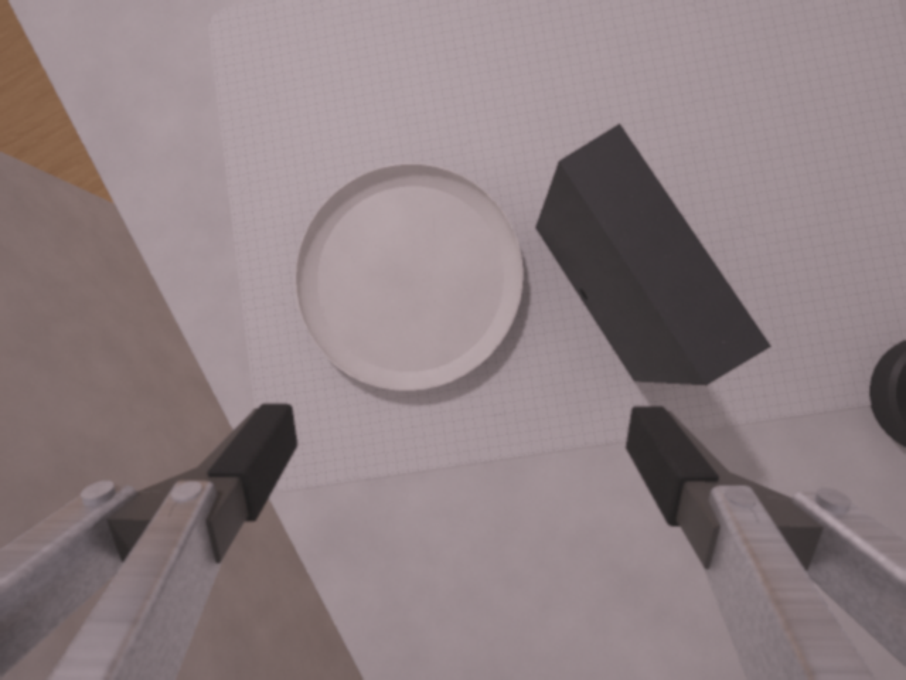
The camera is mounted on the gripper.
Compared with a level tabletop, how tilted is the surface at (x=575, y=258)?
approximately 90°
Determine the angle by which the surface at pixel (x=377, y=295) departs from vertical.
approximately 90°
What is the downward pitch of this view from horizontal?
approximately 85°
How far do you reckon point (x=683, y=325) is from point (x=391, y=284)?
approximately 22 centimetres
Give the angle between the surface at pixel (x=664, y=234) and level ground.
approximately 0°
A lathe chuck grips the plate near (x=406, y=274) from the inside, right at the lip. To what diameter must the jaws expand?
approximately 18 centimetres
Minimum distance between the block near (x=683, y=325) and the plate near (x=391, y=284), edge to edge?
approximately 2 centimetres
